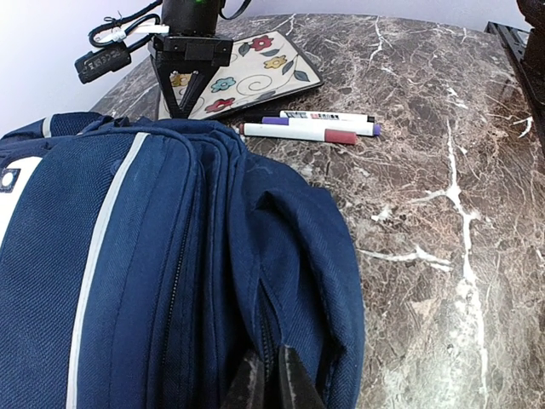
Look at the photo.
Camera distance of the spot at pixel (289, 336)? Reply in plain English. In this image, the depth of the spot at pixel (289, 336) is roughly 9.7 cm.
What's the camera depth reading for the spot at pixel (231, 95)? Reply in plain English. In camera coordinates, the spot at pixel (231, 95) has a depth of 35.0 cm.
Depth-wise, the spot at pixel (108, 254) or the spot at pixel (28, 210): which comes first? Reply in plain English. In the comparison between the spot at pixel (108, 254) and the spot at pixel (28, 210), the closer to the camera is the spot at pixel (108, 254).
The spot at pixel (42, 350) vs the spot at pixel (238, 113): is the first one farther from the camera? no
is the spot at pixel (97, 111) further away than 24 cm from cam yes
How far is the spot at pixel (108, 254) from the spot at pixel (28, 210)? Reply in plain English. The segment joining the spot at pixel (108, 254) and the spot at pixel (28, 210) has a length of 8.2 cm.
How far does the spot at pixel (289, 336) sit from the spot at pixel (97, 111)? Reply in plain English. Taking depth into account, the spot at pixel (97, 111) and the spot at pixel (289, 336) are 53.5 cm apart.
